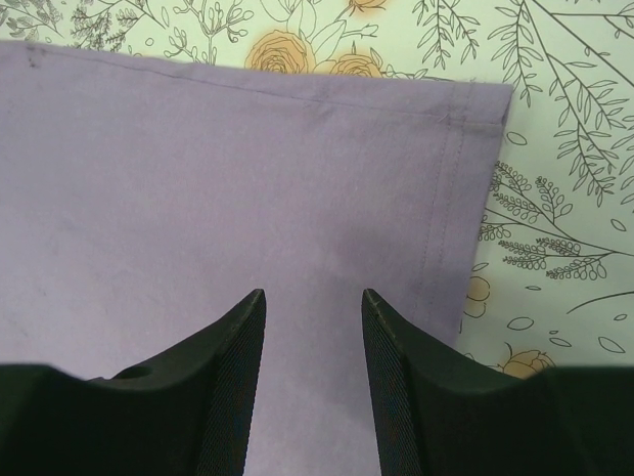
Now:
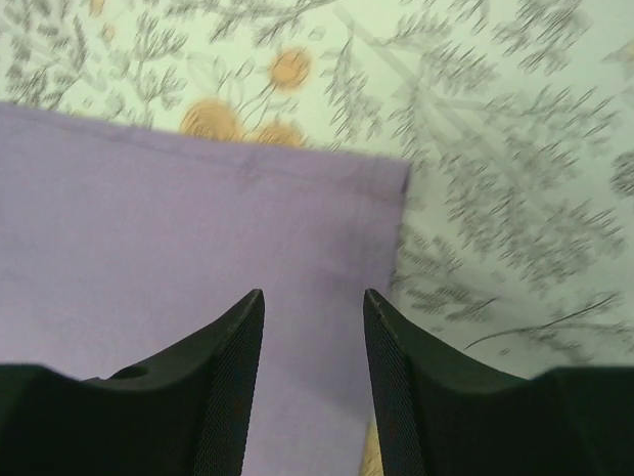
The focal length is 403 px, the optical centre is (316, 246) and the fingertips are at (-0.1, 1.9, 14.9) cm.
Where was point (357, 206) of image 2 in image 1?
[444, 142]
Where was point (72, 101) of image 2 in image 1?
[134, 41]
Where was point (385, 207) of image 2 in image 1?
[477, 142]
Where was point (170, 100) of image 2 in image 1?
[236, 33]
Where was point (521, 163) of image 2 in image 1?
out of view
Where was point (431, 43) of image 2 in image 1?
out of view
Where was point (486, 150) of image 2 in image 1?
[614, 68]
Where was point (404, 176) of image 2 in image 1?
[504, 104]
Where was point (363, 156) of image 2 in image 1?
[455, 81]
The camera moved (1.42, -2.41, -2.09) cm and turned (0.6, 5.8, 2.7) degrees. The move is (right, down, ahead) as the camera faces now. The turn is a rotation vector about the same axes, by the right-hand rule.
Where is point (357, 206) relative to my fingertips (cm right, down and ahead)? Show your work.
Same point in image 1: (444, 142)
Lens distortion: small
Without the rotation = (444, 142) rotated by (-0.6, -5.8, -2.7) degrees = (395, 144)
Parallax in y = 144 - 206 = -62 px
Pixels from centre = 144 - 246 = -102 px
Depth = (focal length · move down - pixels from centre · move ahead) / parallax = (403 · (-2.41) - (-102) · (-2.09)) / (-62) = (-971.23 - 213.18) / (-62) = -1184.41 / (-62) = 19.1 cm
Right of the camera = (x - centre x) · depth / focal length = (357 - 316) · 19.1 / 403 = 1.9 cm
Down from the camera = (y - centre y) · depth / focal length = (206 - 246) · 19.1 / 403 = -1.9 cm
From the fingertips = (right, down, depth) - fingertips = (1.9, -1.9, 19.1) - (-0.1, 1.9, 14.9) = (2.0, -3.8, 4.2) cm
Between the fingers? no
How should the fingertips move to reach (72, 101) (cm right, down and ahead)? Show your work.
Same point in image 1: (134, 41)
Lens distortion: small
Without the rotation = (134, 41) rotated by (-0.6, -5.8, -2.7) degrees = (73, 45)
Parallax in y = 45 - 101 = -56 px
Pixels from centre = 45 - 246 = -201 px
Depth = (focal length · move down - pixels from centre · move ahead) / parallax = (403 · (-2.41) - (-201) · (-2.09)) / (-56) = (-971.23 - 420.09) / (-56) = -1391.32 / (-56) = 24.8 cm
Right of the camera ≈ -15.2 cm
Down from the camera ≈ -9.0 cm
From the fingertips = (right, down, depth) - fingertips = (-15.2, -9.0, 24.8) - (-0.1, 1.9, 14.9) = (-15.1, -10.9, 9.9) cm
Between the fingers? no
